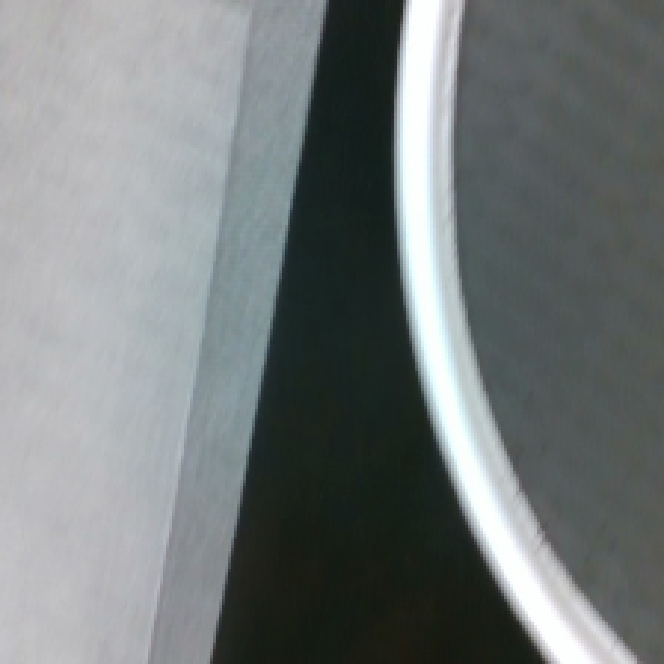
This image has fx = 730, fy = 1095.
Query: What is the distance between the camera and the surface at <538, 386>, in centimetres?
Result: 24.4
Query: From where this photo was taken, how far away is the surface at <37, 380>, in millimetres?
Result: 475
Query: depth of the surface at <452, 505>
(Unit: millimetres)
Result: 432
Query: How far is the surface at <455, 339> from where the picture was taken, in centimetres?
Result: 24.1
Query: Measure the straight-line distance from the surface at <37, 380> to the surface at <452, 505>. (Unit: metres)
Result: 0.270
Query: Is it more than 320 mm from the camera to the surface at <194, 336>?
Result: yes
